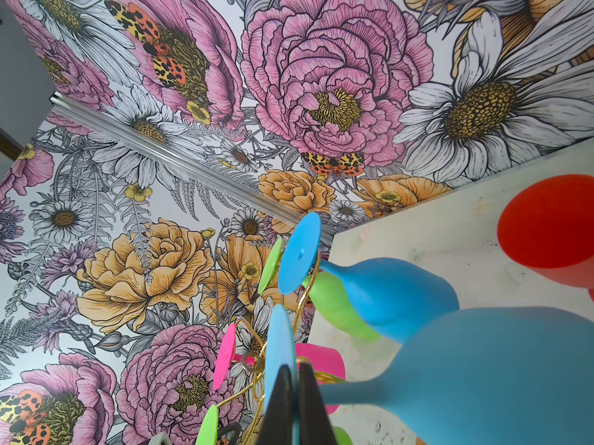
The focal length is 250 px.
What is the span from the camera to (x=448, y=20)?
0.311m

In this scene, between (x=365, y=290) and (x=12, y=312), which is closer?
(x=365, y=290)

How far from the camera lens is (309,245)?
208 millimetres

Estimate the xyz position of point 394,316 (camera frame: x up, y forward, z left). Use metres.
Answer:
(-0.081, 0.224, -0.089)

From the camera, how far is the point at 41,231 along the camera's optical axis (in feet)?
2.140

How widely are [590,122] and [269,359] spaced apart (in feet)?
1.706

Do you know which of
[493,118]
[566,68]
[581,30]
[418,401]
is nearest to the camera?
[418,401]

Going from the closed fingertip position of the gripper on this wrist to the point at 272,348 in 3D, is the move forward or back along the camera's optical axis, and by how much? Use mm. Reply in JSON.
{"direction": "forward", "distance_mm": 22}

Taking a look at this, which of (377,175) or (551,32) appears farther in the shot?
(377,175)

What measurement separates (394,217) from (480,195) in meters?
0.217

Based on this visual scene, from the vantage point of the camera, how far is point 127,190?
753mm

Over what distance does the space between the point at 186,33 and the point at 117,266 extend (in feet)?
1.934

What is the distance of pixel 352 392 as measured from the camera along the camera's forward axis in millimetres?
112

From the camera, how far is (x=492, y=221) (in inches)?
16.96

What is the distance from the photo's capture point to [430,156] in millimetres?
501

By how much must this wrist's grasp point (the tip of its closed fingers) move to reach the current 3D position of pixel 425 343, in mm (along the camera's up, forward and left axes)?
(-2, 33, -67)

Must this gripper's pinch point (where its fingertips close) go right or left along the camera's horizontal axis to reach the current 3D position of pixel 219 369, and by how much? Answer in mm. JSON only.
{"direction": "left", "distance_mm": 101}

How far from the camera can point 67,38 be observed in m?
0.538

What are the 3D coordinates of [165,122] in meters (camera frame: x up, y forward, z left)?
(0.254, 0.698, 0.364)

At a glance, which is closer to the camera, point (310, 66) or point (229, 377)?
point (310, 66)

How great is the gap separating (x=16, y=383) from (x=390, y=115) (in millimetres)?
999

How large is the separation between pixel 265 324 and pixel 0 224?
2.448 ft

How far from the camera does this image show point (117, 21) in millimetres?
465

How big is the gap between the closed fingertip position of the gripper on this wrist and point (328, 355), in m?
0.311

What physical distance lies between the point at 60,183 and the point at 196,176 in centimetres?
35.5

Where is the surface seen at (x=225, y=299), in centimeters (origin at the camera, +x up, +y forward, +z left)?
(-23.6, 80.0, 23.1)

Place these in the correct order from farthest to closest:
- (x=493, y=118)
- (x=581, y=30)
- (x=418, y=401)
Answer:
(x=493, y=118) → (x=581, y=30) → (x=418, y=401)
